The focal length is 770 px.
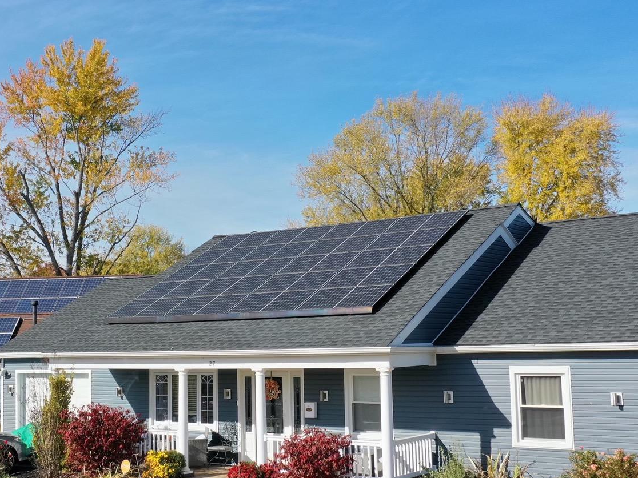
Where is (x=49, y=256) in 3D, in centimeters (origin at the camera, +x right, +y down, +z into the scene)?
(-1554, 98, 4287)

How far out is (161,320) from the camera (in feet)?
61.9

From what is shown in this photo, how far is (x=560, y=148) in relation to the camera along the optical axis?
40758 mm

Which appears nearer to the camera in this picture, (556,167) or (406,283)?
(406,283)

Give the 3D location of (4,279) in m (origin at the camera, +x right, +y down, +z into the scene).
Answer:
(-14.10, 1.82, 33.12)

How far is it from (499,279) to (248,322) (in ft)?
18.7

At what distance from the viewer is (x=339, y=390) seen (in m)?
16.7

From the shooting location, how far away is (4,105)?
133 ft

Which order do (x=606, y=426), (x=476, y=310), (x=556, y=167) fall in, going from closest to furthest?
(x=606, y=426) < (x=476, y=310) < (x=556, y=167)

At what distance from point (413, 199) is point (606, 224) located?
2264cm

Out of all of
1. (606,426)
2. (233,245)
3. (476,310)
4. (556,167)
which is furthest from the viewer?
(556,167)

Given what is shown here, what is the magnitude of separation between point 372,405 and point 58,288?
19.5 m

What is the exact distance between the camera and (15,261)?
138ft

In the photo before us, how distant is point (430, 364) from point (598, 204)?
29226 mm

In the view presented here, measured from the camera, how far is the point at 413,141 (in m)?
41.9

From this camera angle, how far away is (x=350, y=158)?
42481mm

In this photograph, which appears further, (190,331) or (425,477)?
(190,331)

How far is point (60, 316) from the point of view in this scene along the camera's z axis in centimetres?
2285

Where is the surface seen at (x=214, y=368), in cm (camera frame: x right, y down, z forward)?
(-223, 276, 1613)

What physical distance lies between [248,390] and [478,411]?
5687 millimetres

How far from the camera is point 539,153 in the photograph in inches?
1635

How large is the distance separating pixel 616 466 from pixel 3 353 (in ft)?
51.9

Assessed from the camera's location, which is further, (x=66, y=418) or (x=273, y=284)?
(x=273, y=284)
